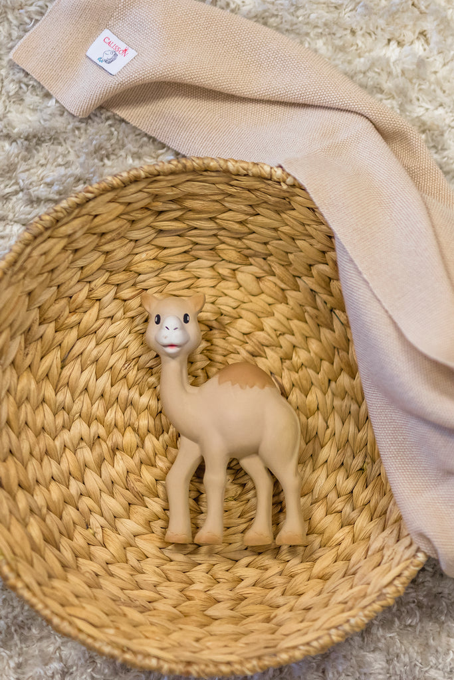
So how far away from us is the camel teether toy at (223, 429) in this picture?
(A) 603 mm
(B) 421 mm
(A)
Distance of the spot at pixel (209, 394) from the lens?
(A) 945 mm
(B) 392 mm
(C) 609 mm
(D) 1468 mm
(C)
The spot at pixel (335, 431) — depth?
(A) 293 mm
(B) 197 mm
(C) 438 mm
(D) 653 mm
(D)
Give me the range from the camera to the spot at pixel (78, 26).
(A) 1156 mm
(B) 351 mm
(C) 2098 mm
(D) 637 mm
(D)
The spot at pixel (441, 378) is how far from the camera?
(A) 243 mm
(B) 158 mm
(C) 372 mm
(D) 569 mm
(D)
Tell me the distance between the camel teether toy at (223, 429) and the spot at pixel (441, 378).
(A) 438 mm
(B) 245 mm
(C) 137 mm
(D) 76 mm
(C)
